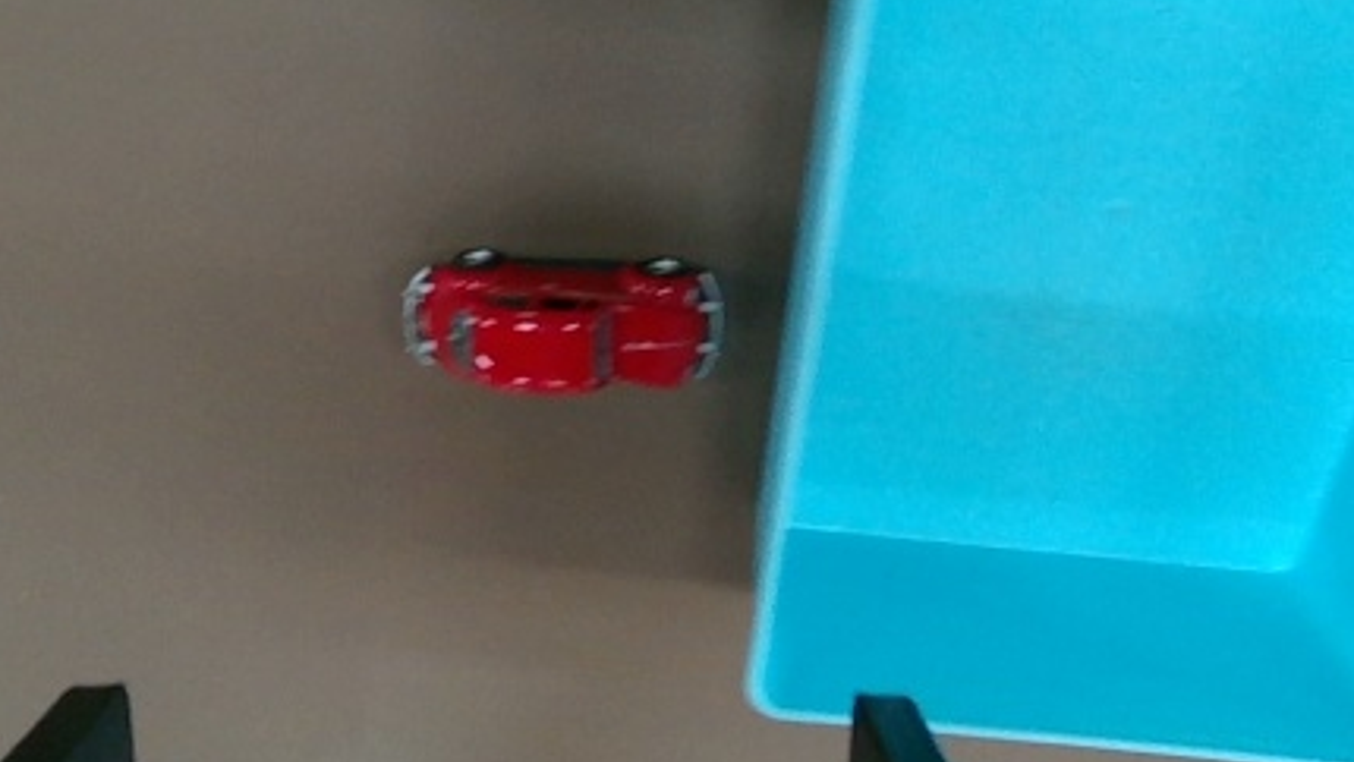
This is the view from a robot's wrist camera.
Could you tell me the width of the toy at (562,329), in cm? 4.8 cm
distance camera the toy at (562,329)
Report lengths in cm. 42.3 cm
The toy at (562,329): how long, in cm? 11.9 cm
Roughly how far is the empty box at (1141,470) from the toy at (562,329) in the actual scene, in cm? 23.3 cm
